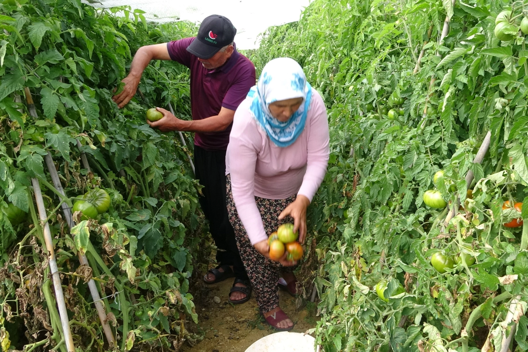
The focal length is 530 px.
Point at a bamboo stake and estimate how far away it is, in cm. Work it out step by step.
Position in the image: (72, 224)
Opposite edges: (28, 89), (112, 346)
Size in pixels = √((112 − 28)² + (346 − 89)²) = 270 px
True size ≈ 105.7 cm
Depth = focal length × true size / size in pixels = 530 × 105.7 / 270 = 207.5 cm
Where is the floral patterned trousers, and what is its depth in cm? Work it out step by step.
Position in the image: (254, 258)
Opposite edges: (228, 175), (268, 311)
Size in pixels = √((268 − 228)² + (311 − 175)²) = 142 px
True size ≈ 71.3 cm
Depth = focal length × true size / size in pixels = 530 × 71.3 / 142 = 266.1 cm
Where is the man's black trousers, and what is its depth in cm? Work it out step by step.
Position in the image: (217, 206)
Opposite edges: (203, 148), (235, 277)
Size in pixels = √((235 − 203)² + (277 − 148)²) = 133 px
True size ≈ 77.1 cm
Depth = focal length × true size / size in pixels = 530 × 77.1 / 133 = 307.2 cm
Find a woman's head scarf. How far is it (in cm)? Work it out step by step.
Position in the image: (280, 89)
Opposite edges: (279, 146), (281, 57)
Size in pixels = √((281 − 279)² + (146 − 57)²) = 89 px
True size ≈ 34.8 cm
Depth = focal length × true size / size in pixels = 530 × 34.8 / 89 = 207.2 cm
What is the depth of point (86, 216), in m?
2.00
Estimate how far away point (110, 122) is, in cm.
243.1
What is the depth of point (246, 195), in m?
2.25
